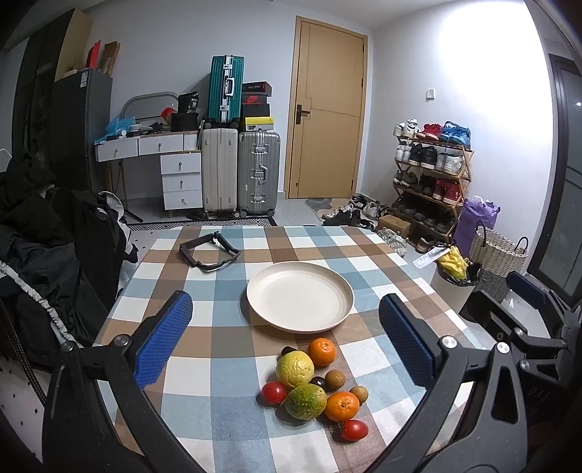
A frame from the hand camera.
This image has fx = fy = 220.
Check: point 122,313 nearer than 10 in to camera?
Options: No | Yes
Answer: No
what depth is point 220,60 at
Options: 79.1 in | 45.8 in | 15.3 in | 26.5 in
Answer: 79.1 in
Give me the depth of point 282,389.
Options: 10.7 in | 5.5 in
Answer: 10.7 in
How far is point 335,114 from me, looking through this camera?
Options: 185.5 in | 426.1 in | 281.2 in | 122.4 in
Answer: 122.4 in
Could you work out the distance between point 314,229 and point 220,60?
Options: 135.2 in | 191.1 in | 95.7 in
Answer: 95.7 in
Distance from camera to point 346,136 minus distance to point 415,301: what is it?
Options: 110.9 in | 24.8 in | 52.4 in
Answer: 110.9 in
